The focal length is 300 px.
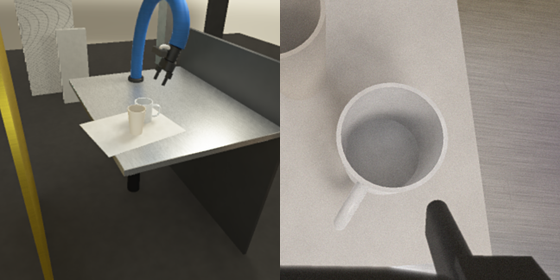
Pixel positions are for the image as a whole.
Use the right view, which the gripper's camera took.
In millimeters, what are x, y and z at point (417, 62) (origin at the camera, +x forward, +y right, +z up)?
(307, -3, 80)

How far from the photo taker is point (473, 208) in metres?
0.288

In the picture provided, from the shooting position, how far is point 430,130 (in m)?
0.234

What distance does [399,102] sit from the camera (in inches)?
9.28

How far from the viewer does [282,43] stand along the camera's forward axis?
0.257m

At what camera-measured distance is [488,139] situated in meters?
0.307

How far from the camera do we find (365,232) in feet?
0.864

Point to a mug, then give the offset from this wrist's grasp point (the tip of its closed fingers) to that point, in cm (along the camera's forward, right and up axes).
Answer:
(388,143), offset (17.8, -0.4, 2.5)

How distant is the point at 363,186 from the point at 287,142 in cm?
11.1

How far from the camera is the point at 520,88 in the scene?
1.068 feet

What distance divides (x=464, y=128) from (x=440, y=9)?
0.435 feet

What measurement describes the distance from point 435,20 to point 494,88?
0.095 metres

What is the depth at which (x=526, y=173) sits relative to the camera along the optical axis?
308mm

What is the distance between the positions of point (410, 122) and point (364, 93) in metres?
0.075

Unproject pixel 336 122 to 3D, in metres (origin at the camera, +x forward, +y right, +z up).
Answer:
(0.277, -0.080, 0.017)
